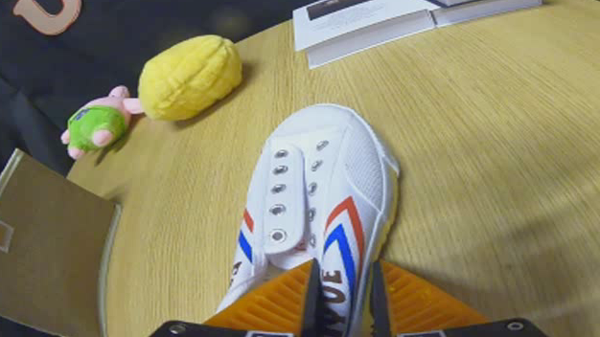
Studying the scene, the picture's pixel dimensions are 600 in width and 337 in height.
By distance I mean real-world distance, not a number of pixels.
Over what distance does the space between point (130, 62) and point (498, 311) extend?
90.4 cm

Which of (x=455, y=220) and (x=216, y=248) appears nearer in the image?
(x=455, y=220)

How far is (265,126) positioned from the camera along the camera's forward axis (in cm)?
32.0

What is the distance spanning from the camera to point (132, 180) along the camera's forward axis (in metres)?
0.41

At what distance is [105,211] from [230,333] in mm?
357

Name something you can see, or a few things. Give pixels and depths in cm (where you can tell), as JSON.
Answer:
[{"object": "storage box", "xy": [42, 253]}, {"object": "yellow plush toy", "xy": [190, 78], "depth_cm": 34.4}, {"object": "white canvas shoe", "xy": [320, 186]}, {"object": "wooden table", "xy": [540, 167], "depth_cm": 15.5}]

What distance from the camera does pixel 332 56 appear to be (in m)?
0.34

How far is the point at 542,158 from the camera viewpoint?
157 millimetres

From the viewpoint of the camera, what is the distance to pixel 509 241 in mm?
139

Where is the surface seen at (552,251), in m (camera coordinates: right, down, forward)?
(0.131, 0.053, 0.121)

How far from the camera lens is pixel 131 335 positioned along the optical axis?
8.98 inches

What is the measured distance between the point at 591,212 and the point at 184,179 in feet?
1.20

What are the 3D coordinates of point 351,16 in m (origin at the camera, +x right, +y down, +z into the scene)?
(0.057, -0.216, 0.343)

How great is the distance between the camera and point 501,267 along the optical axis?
0.13m

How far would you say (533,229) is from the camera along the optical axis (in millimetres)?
135

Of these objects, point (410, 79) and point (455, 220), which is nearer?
point (455, 220)

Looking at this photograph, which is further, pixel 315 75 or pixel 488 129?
pixel 315 75

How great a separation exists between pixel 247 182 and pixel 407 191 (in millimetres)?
144
